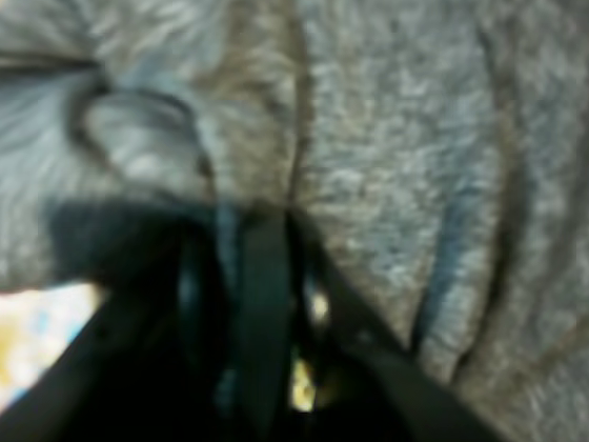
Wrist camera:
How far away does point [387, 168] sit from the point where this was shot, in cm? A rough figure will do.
about 13 centimeters
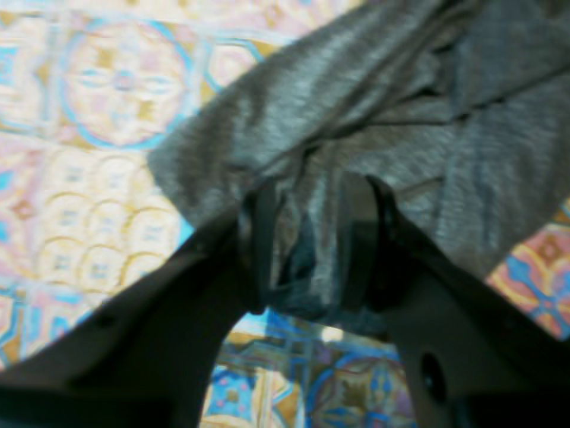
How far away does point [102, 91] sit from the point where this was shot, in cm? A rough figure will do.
about 22 centimeters
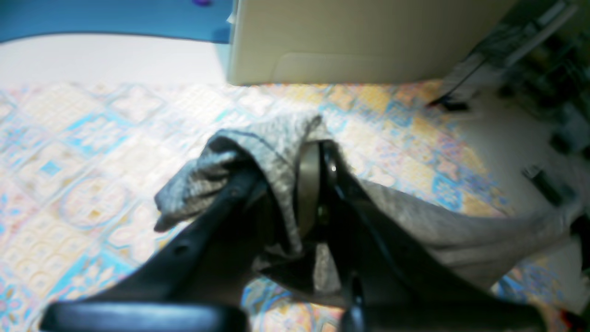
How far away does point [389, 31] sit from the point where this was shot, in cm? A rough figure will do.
about 61 centimeters
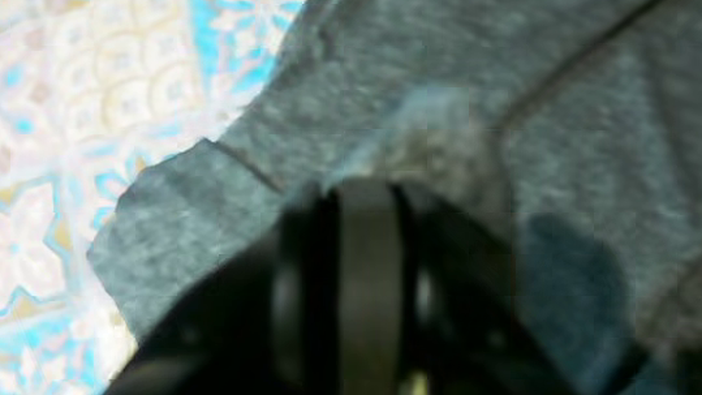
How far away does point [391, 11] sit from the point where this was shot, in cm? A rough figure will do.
about 37 centimeters
